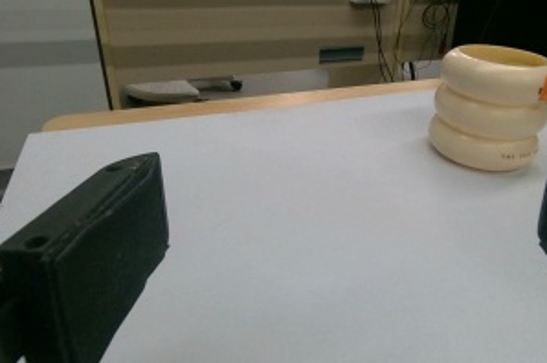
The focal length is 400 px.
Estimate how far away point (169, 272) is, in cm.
23.9
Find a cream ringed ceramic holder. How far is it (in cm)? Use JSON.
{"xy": [494, 92], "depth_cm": 33.1}
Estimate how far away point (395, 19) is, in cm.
170.9
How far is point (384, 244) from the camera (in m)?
0.272
